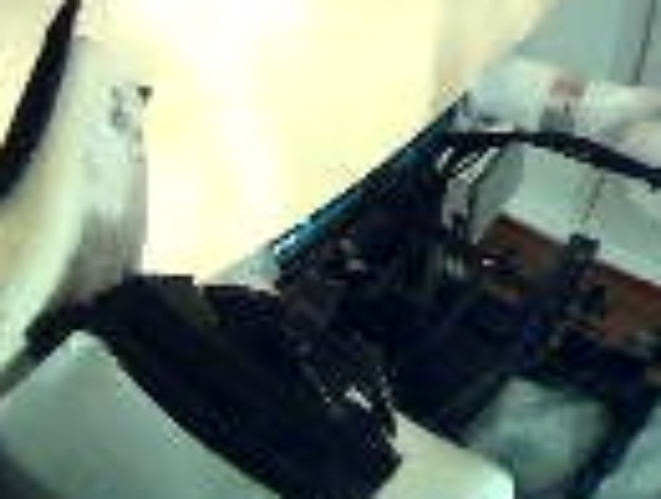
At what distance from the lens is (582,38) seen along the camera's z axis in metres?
1.046

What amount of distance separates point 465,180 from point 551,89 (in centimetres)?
87.0

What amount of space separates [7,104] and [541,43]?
145.6cm

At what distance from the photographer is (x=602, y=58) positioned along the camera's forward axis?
3.477 feet

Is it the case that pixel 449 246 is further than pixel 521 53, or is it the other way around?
pixel 521 53

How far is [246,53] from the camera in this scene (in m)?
0.207

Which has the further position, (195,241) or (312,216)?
(312,216)

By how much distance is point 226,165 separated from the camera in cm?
26.0

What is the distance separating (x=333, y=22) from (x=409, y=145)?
0.944ft

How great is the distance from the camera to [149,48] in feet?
0.552

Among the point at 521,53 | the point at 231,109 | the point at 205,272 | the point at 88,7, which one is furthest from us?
the point at 521,53

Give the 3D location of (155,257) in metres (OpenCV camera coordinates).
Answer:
(-0.117, 0.015, 0.279)

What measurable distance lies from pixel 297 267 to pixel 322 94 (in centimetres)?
28.1

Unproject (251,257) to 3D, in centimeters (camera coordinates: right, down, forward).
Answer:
(-6.9, 0.9, 38.2)

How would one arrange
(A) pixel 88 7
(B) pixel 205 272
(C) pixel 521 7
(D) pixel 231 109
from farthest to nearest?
1. (C) pixel 521 7
2. (B) pixel 205 272
3. (D) pixel 231 109
4. (A) pixel 88 7

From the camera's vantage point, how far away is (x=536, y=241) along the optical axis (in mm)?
1643

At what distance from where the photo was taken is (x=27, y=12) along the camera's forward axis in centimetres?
12.0

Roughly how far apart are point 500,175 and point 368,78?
126.5 centimetres

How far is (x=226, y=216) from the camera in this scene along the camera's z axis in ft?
0.966

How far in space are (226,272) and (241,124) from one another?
0.151 meters

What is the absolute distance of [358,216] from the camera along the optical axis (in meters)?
0.523

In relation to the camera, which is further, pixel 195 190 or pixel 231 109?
pixel 195 190

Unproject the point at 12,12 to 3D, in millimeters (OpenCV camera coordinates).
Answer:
(-141, -78, 116)
